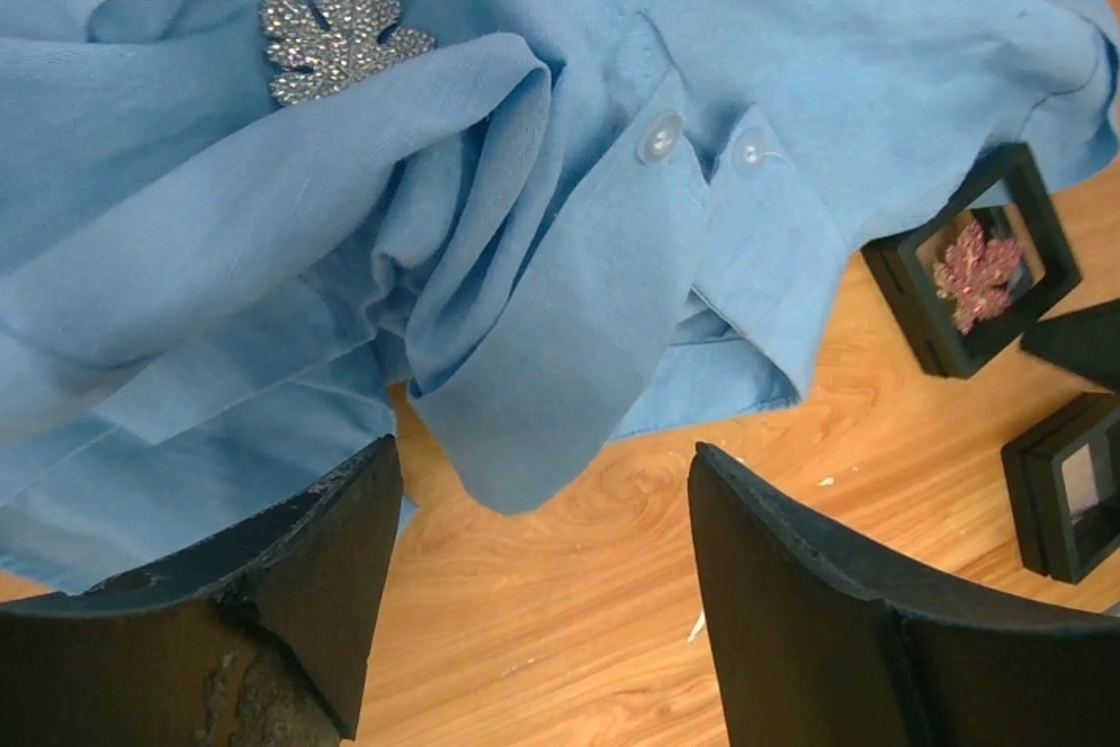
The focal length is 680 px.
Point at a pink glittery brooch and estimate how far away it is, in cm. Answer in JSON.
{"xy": [975, 270], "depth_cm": 28.2}
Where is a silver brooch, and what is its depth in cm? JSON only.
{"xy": [337, 35], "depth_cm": 15.6}
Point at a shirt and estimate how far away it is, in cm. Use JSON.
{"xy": [541, 229], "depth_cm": 13.4}
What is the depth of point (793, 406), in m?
0.244
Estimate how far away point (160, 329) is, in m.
0.109
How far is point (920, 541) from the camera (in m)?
0.304
